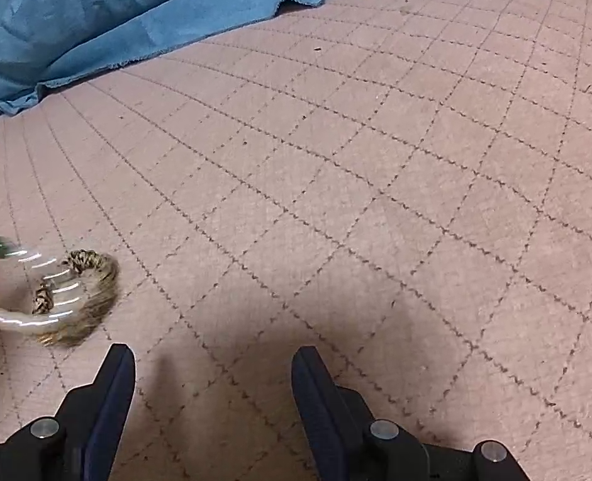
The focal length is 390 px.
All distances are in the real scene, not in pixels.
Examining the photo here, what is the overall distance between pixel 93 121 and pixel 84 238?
0.158 meters

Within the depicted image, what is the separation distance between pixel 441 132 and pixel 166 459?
0.619 feet

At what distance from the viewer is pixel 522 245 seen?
134 mm

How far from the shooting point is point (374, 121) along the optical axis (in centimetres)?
19.9

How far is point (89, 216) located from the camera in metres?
0.221

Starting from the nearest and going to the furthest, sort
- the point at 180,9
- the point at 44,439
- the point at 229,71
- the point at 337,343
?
the point at 44,439 < the point at 337,343 < the point at 229,71 < the point at 180,9

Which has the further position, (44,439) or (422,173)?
(422,173)

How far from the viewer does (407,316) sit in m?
0.132

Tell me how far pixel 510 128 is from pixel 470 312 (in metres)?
0.102

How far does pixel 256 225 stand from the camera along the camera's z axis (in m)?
0.177

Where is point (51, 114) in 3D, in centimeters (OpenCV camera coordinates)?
(-27.9, -15.4, 37.0)

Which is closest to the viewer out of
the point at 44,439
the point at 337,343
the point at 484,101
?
the point at 44,439

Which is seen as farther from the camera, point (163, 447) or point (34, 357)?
point (34, 357)

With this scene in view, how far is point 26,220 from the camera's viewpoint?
24.5 cm

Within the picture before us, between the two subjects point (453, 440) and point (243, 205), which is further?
point (243, 205)

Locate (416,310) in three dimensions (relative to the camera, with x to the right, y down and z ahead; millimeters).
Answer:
(44, 24, 132)

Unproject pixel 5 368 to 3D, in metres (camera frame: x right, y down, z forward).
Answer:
(-0.157, 0.072, 0.160)

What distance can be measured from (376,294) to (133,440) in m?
0.108

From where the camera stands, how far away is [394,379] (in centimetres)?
12.0

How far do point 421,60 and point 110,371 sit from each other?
0.239 metres

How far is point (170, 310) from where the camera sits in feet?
0.527

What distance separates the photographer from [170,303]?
0.534 ft

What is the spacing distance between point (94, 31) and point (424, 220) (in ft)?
1.529
